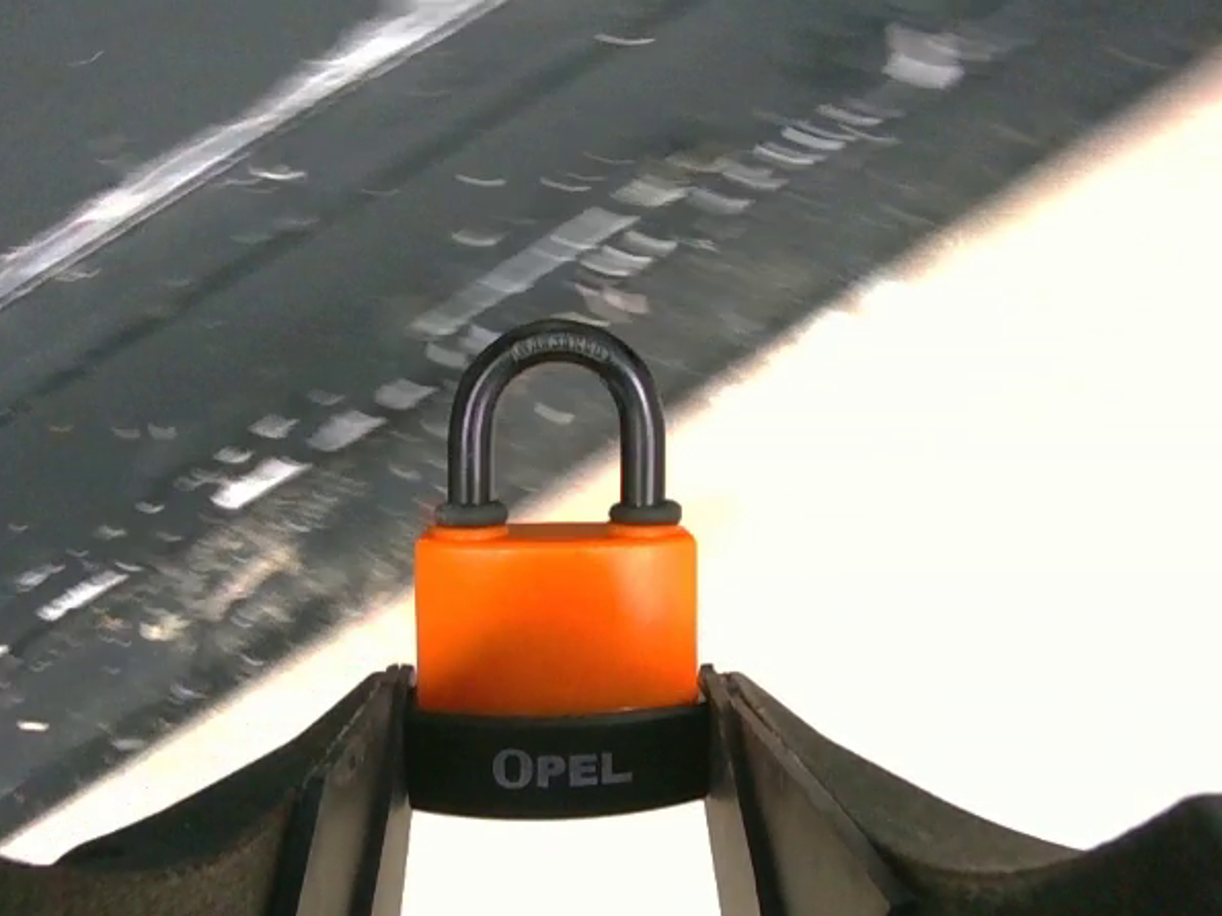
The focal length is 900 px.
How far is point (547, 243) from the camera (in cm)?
19.1
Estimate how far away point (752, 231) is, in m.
0.195
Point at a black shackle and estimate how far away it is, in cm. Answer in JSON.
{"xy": [555, 339], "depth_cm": 13.0}
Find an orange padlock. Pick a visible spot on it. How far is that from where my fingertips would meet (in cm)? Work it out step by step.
Where the fingertips would meet: at (563, 663), depth ≈ 14.8 cm
Orange padlock: at (555, 604), depth ≈ 12.6 cm
Ahead = object depth - fingertip depth = 12.6 - 14.8 = -2.2 cm
Right of the fingertips ≈ -0.1 cm
Down from the fingertips ≈ -1.2 cm
Distance = √(ahead² + right² + down²) = √((-2.2)² + (-0.1)² + (-1.2)²) = 2.5 cm
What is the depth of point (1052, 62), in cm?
19.6
